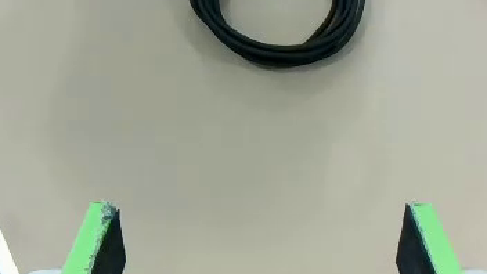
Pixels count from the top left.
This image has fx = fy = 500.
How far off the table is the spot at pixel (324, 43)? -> ~0.015 m.
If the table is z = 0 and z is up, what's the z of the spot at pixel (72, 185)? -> ~0.000 m.
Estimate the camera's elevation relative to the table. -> ~0.346 m.
